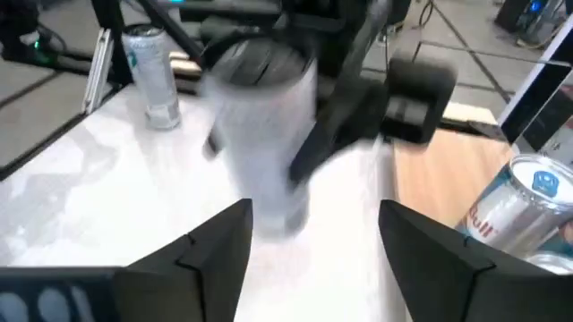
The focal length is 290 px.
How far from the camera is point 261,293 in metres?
0.310

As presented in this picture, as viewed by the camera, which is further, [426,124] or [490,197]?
[490,197]

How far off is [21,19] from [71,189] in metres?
0.439

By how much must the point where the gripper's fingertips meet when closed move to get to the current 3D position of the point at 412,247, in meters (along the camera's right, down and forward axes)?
(0.024, 0.006, -0.028)

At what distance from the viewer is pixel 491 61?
121.80 inches

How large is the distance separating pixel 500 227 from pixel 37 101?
0.713 m

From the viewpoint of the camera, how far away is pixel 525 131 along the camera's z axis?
198.8 cm

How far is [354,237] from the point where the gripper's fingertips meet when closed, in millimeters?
286

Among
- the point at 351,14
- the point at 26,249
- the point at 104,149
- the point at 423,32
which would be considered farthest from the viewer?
the point at 423,32

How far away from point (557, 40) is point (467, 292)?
2096 mm

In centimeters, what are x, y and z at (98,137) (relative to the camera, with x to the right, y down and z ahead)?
(-30.8, -3.9, 46.1)

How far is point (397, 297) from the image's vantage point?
32.1 centimetres

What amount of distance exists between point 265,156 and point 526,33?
4500mm

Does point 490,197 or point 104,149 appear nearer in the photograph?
point 490,197

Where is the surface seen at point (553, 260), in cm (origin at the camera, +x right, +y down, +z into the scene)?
(16.1, 6.1, 17.5)

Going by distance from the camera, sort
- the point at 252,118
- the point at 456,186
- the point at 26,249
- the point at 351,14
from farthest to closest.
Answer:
1. the point at 456,186
2. the point at 26,249
3. the point at 351,14
4. the point at 252,118

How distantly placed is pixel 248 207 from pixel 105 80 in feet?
1.849

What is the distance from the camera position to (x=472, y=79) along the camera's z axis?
2.748 meters

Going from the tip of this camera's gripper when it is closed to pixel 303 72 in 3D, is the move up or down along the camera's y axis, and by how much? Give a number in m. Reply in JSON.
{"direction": "up", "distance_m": 0.061}

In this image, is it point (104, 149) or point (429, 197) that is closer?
point (429, 197)

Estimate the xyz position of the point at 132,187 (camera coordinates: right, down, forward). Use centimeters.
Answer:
(-21.8, 3.6, 39.6)

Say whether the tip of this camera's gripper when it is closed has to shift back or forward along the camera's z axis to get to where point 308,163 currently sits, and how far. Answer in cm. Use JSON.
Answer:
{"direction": "forward", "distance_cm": 5.5}

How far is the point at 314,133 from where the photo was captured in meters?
0.161

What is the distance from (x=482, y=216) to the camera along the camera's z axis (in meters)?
0.242

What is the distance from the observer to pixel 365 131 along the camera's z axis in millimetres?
192

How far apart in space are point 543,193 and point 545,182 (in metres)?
0.011

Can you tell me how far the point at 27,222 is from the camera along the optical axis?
343mm
